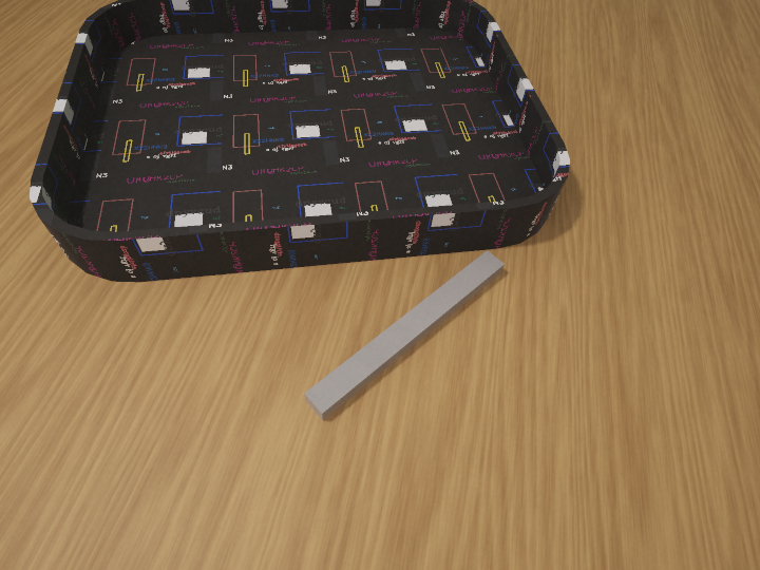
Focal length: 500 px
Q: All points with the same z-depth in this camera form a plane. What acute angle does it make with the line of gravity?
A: Roughly 55°.
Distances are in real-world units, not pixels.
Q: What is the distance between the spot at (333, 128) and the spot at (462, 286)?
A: Roughly 18.1 cm.
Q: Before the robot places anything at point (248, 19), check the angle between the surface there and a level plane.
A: Roughly 90°.
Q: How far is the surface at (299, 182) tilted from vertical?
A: Roughly 90°.
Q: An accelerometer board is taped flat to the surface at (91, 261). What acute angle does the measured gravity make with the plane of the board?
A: Roughly 0°.
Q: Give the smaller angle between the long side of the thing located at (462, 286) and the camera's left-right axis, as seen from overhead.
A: Roughly 43°.
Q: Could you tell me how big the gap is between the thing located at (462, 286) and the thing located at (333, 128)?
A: Roughly 0.9 cm.
